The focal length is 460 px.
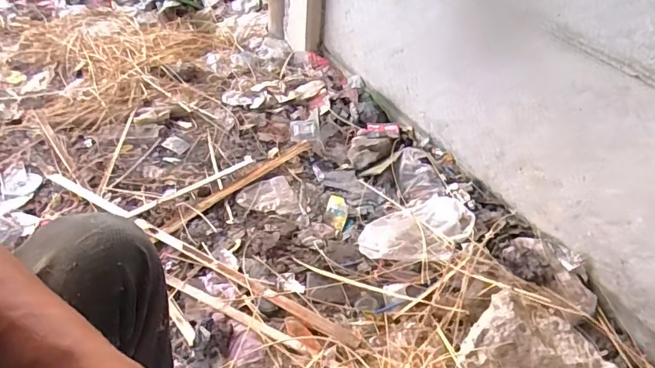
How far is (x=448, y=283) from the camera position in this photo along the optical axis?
3.081 feet

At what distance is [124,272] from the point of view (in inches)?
15.73

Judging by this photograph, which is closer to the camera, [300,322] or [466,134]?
[300,322]

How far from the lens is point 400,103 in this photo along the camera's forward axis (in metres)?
1.30

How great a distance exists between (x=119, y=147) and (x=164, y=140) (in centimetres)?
11.2

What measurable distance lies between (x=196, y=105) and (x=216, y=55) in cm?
29.8

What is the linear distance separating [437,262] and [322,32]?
894mm

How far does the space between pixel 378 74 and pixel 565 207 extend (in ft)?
2.08

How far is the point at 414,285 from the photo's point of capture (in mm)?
952

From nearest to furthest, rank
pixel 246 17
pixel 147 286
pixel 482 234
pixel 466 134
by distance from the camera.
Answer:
pixel 147 286 < pixel 482 234 < pixel 466 134 < pixel 246 17

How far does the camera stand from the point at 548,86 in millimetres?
881

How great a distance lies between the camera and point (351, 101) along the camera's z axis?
53.21 inches

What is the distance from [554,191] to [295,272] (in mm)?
540

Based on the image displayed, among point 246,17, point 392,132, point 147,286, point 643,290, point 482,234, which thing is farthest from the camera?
point 246,17

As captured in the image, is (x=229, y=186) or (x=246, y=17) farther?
(x=246, y=17)

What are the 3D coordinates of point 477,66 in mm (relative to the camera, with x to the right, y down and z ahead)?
(326, -258, 1029)

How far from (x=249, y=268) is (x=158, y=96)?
0.63 meters

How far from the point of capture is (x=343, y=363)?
80.3 cm

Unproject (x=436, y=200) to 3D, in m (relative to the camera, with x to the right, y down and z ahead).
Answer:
(0.247, 0.036, 1.070)

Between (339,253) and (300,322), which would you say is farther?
(339,253)

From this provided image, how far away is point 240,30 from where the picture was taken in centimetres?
160.2

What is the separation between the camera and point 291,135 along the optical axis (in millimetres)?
1276

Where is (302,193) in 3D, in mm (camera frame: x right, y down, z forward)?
(-62, 22, 1138)
